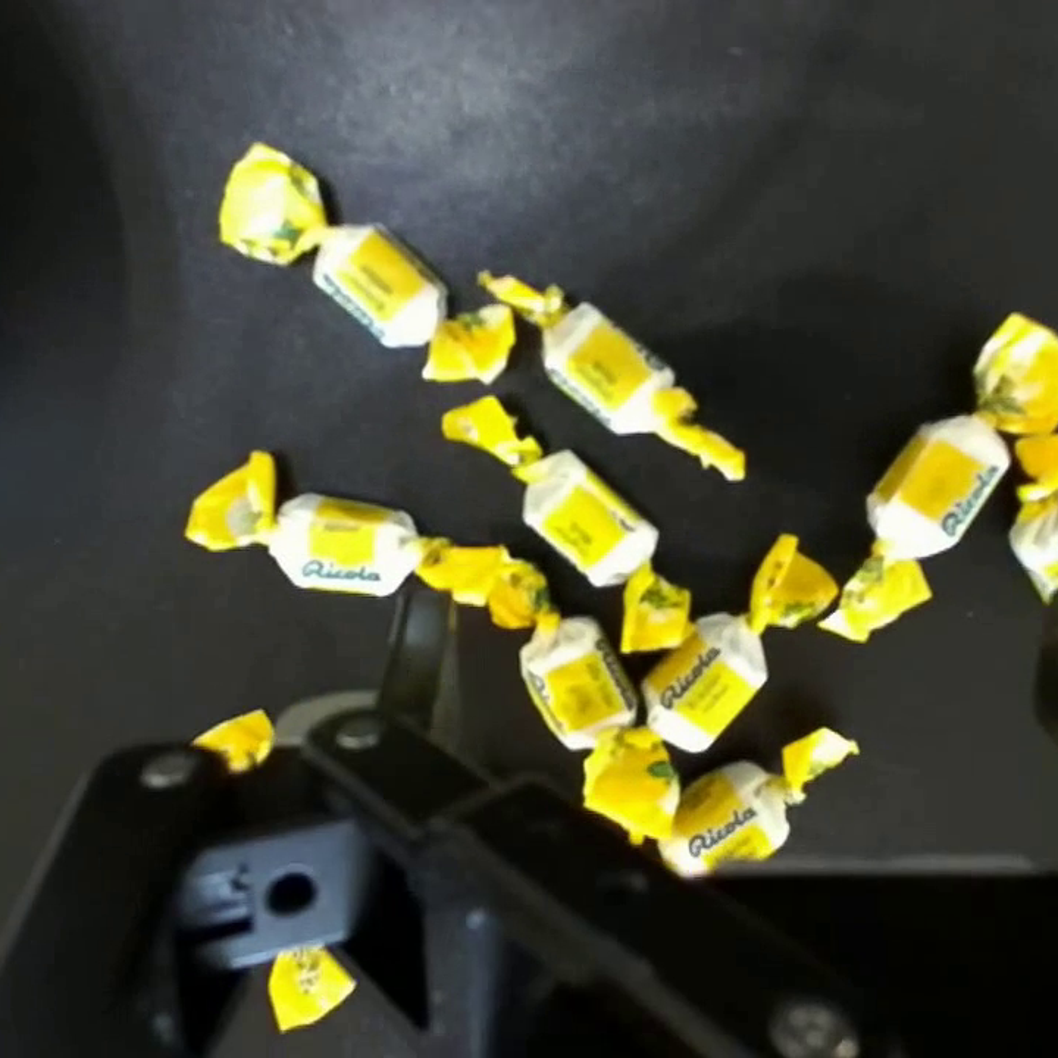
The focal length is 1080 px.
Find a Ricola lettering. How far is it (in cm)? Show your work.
Position in the image: (714, 835)
Edges: (688, 851), (754, 809)
Size in pixels = sqrt((754 - 688)^2 + (851 - 809)^2) = 78 px
Real size: about 1.5 cm
Distance from the camera = focal length * real size / size in pixels = 1080 * 1.5 / 78 = 20.8 cm
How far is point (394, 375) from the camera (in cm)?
19.8
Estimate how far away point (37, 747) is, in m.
0.222
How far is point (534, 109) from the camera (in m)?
0.186
